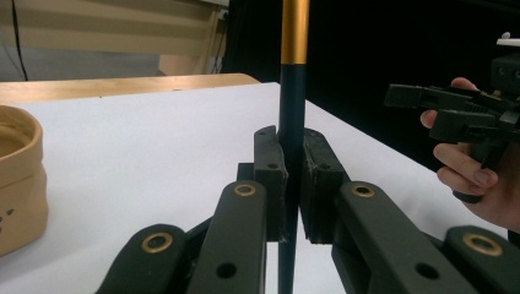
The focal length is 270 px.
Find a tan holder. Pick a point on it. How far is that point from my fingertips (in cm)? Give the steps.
Where the fingertips would meet: pixel (283, 151), depth ~ 11.2 cm
Tan holder: pixel (23, 208), depth ~ 16.1 cm
Forward = object depth - fingertip depth = 16.1 - 11.2 = 4.9 cm
Right of the fingertips ~ -15.3 cm
Down from the fingertips ~ 3.6 cm
Total distance = sqrt(forward**2 + right**2 + down**2) = sqrt(4.9**2 + (-15.3)**2 + 3.6**2) = 16.5 cm
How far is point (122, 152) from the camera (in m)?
0.282
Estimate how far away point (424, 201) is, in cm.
38.0
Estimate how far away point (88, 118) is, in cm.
31.4
